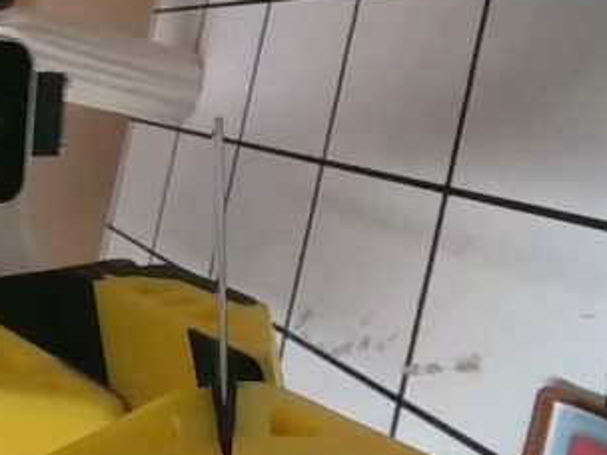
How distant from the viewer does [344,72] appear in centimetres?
45.3

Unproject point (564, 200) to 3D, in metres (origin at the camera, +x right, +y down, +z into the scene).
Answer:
(0.101, -0.011, 0.323)

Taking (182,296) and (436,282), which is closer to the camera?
(182,296)

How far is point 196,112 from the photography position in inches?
23.55

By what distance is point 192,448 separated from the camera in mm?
77

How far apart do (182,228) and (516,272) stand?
30.9 centimetres

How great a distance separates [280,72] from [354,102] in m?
0.085

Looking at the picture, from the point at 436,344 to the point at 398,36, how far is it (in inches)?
6.23

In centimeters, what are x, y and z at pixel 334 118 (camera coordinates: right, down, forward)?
(1.7, -6.3, 45.3)

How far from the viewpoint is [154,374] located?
158 millimetres

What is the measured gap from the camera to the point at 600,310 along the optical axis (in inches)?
12.03

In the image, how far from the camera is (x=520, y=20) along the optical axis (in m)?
0.350

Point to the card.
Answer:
(220, 234)

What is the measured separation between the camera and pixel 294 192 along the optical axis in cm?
47.4

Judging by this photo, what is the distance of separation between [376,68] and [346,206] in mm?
76

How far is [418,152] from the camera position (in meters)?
0.393

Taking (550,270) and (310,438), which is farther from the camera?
(550,270)

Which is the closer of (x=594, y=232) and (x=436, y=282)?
(x=594, y=232)
